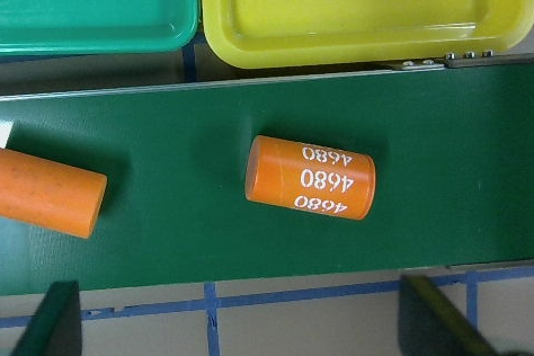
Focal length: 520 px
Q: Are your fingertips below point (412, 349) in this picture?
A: No.
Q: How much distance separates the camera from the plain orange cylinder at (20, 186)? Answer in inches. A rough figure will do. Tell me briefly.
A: Maybe 14 inches.
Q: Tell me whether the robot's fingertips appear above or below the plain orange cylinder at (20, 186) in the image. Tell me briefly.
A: In the image, the robot's fingertips are below the plain orange cylinder at (20, 186).
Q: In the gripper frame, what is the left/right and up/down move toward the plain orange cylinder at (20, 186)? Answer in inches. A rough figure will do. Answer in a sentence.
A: Move the gripper 5 inches left and 1 inch down.
